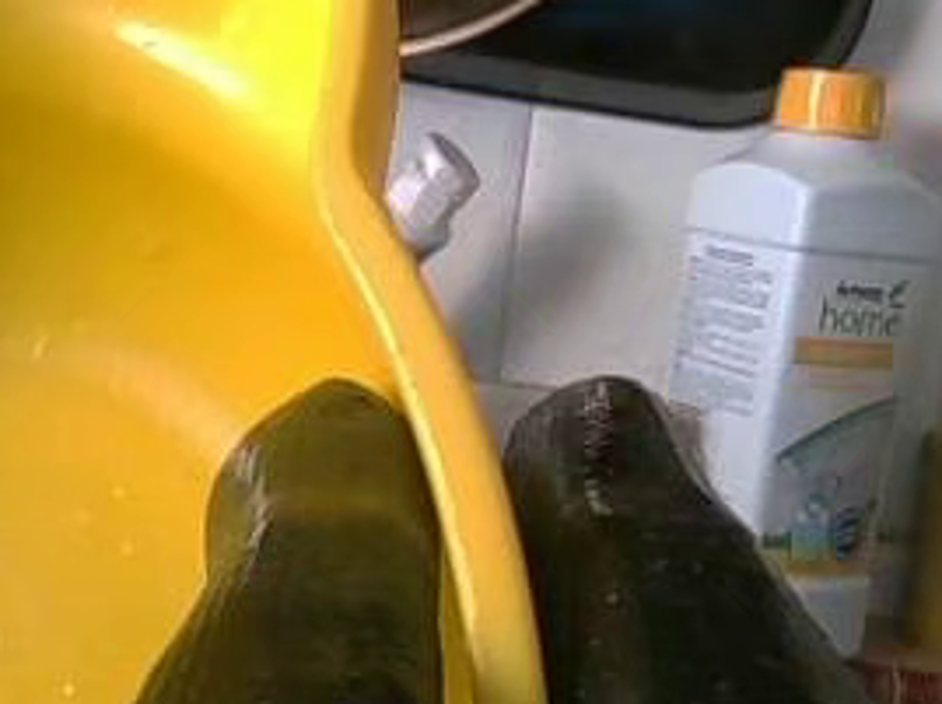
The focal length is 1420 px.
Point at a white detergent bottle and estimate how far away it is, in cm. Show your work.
Location: (810, 250)
Edge pixels: (681, 328), (904, 374)
Size in pixels = sqrt((904 - 681)**2 + (374 - 328)**2) = 228 px
Physical size ~ 8.4 cm
Distance from the camera = focal length * physical size / size in pixels = 1420 * 8.4 / 228 = 52.3 cm
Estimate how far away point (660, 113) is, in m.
0.595
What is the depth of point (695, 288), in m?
0.558
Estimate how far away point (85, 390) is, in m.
0.140
